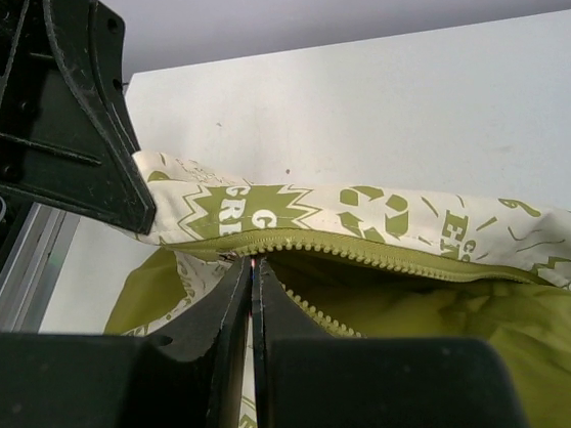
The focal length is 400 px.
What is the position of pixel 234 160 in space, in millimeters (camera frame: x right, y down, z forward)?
(-53, -56, 421)

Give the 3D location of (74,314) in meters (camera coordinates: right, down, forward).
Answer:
(-0.170, 0.081, 0.311)

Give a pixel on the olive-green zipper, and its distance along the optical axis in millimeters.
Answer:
(401,252), 169 millimeters

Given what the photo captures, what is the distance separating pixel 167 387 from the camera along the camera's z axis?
3.9cm

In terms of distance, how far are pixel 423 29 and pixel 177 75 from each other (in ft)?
1.188

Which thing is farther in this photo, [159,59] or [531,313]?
[159,59]

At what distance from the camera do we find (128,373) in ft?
0.101

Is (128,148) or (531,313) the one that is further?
(531,313)

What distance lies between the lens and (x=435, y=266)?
180mm

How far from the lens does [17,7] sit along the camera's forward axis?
0.558 feet

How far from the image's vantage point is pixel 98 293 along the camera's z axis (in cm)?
32.2

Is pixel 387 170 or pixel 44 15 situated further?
pixel 387 170

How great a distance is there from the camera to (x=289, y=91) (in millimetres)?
501

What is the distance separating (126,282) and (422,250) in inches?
9.44

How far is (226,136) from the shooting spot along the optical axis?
0.451 m

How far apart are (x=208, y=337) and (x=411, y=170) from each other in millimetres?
340

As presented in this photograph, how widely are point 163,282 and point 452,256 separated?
0.676 feet

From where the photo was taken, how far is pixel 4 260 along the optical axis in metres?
0.349
